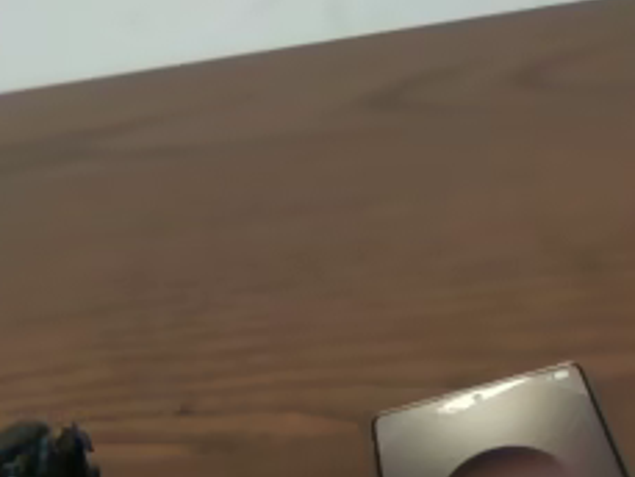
nearer the camera? the spot at (295, 151) or the spot at (409, 414)
Answer in a sentence. -> Of the spot at (295, 151) and the spot at (409, 414), the shallower in depth is the spot at (409, 414).
What's the distance from my viewpoint to the spot at (506, 311)? Answer in a sentence. -> In this image, the depth of the spot at (506, 311) is roughly 356 mm.
Which one is more in the foreground, the spot at (375, 34) or the spot at (187, 223)? Answer in a sentence. -> The nearer to the camera, of the spot at (375, 34) and the spot at (187, 223), is the spot at (187, 223).
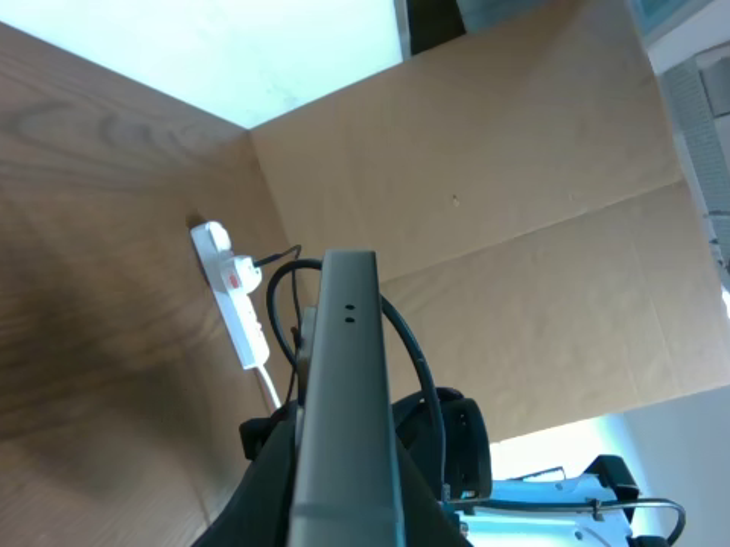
nearer the camera? the spot at (382, 423) or the spot at (440, 351)
Answer in a sentence. -> Of the spot at (382, 423) and the spot at (440, 351), the shallower in depth is the spot at (382, 423).
What's the distance from my viewpoint to the spot at (704, 462)? Answer in a sentence. -> In this image, the depth of the spot at (704, 462) is roughly 3205 mm.
Which one is more in the foreground, the spot at (204, 283) or the spot at (627, 132)? Answer in a sentence. -> The nearer to the camera, of the spot at (204, 283) and the spot at (627, 132), is the spot at (204, 283).
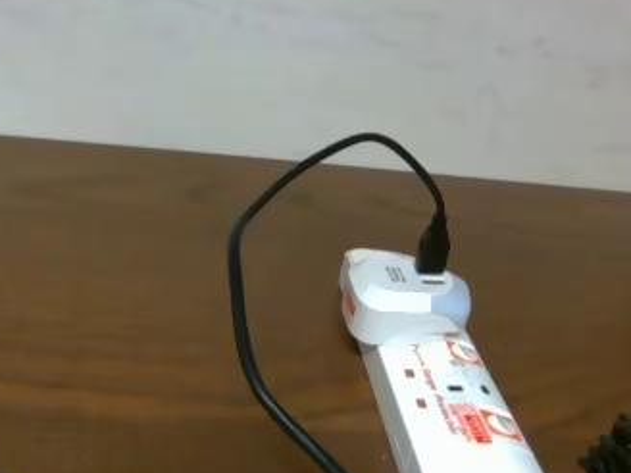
nearer the camera? the spot at (41, 423) or the spot at (424, 239)
Answer in a sentence. -> Of the spot at (41, 423) and the spot at (424, 239), the shallower in depth is the spot at (41, 423).
What's the distance from my viewpoint to the spot at (395, 448)? Answer in a sentence. -> In this image, the depth of the spot at (395, 448) is roughly 305 mm.
Which one is more in the foreground, the spot at (458, 72) or the spot at (156, 452)? Answer in a sentence. -> The nearer to the camera, of the spot at (458, 72) and the spot at (156, 452), is the spot at (156, 452).
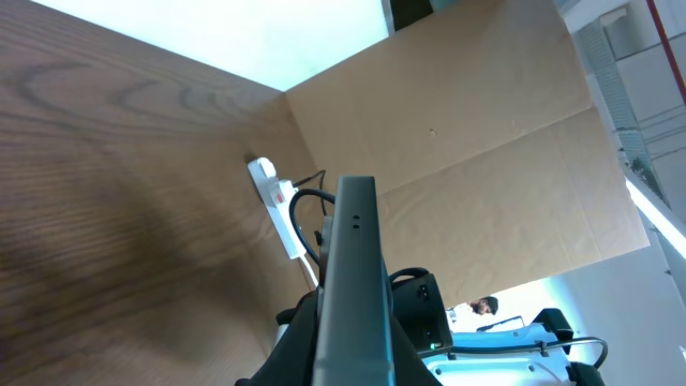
nearer the camera? the spot at (524, 139) or the spot at (204, 238)
Answer in a sentence. -> Of the spot at (524, 139) and the spot at (204, 238), the shallower in depth is the spot at (204, 238).
What's the distance from my viewpoint to the spot at (155, 192)? Answer in a sentence. -> In this image, the depth of the spot at (155, 192) is roughly 421 mm.
Which one is more in the foreground, the spot at (353, 112) or the spot at (155, 148)? Answer in a sentence. -> The nearer to the camera, of the spot at (353, 112) and the spot at (155, 148), is the spot at (155, 148).
